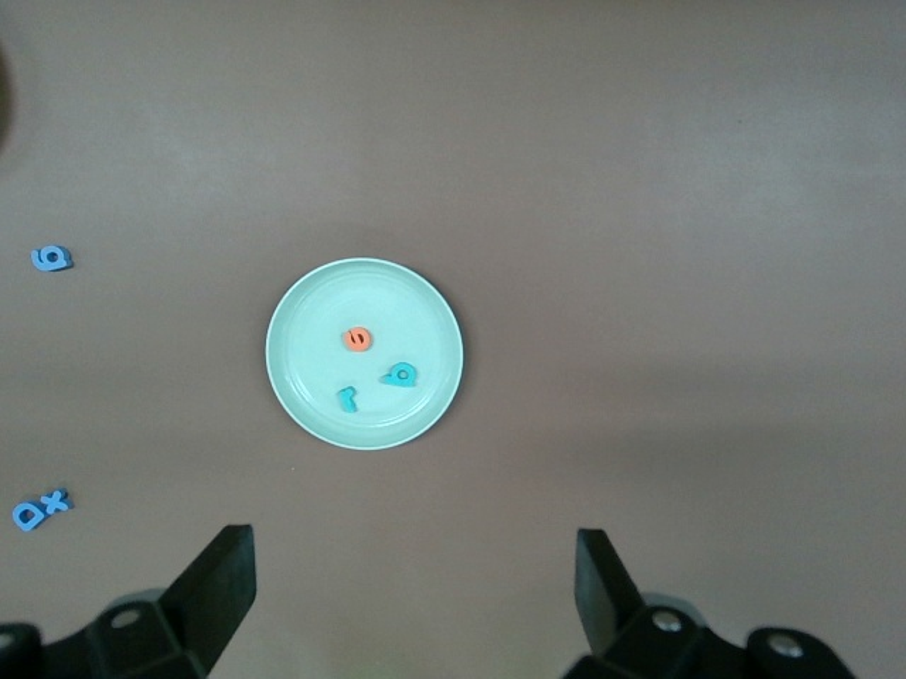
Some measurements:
Q: Looking at the mint-green plate, how wide is it? Answer in millimetres. Return JSON.
A: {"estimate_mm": 198}
